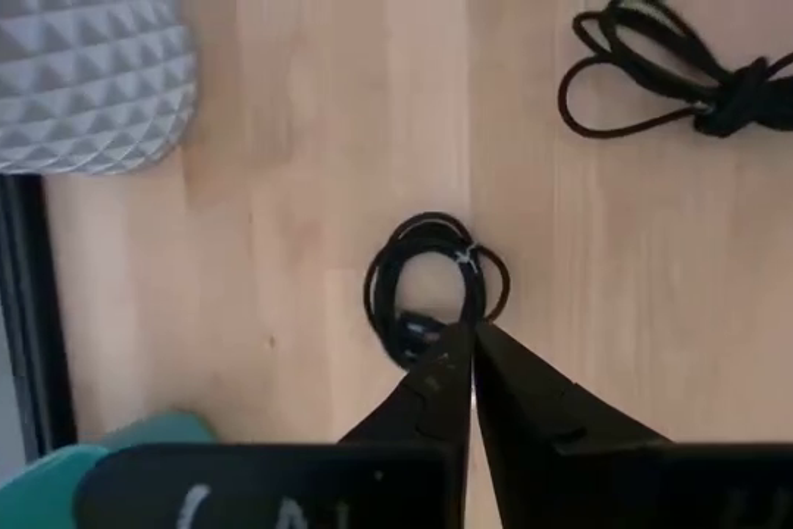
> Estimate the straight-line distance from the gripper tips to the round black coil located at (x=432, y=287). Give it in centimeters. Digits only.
18.5
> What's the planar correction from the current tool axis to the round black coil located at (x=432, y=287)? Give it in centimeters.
left by 0.8; down by 5.6
